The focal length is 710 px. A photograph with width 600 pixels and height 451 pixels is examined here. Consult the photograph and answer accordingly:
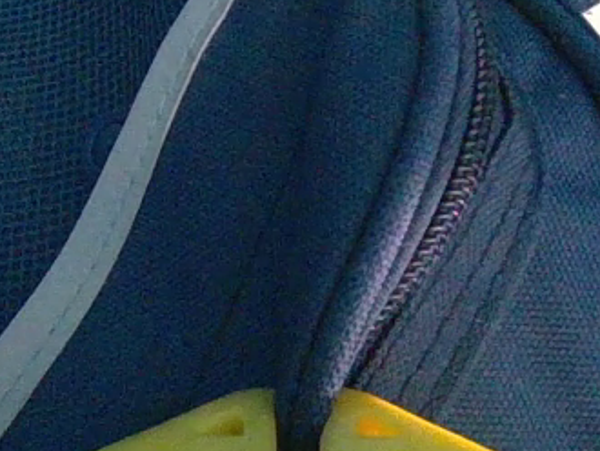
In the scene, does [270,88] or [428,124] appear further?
[270,88]

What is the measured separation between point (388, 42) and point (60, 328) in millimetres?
73

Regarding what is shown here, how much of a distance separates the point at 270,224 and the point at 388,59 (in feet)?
0.11

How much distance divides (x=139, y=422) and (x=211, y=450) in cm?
3.9

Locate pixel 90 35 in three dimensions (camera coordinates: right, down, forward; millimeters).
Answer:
(-42, -38, 137)

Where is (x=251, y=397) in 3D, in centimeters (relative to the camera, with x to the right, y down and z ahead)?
(-0.6, 2.1, 8.8)

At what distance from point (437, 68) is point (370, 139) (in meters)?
0.01

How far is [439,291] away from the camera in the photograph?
0.11 m

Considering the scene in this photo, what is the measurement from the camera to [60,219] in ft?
0.42

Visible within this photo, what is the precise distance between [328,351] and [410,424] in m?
0.01

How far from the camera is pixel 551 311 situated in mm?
117

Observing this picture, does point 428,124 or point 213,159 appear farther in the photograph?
point 213,159

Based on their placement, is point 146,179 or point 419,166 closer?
point 419,166

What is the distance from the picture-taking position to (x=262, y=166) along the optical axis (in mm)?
122

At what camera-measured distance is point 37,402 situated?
0.12 metres

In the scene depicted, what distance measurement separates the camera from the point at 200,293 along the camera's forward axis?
0.12 meters

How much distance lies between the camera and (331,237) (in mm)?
101

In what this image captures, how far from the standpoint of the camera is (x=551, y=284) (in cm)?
11.7

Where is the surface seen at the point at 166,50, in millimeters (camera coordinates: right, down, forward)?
(-26, -34, 133)

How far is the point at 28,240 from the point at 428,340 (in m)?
0.07

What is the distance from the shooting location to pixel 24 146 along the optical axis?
13.1 centimetres
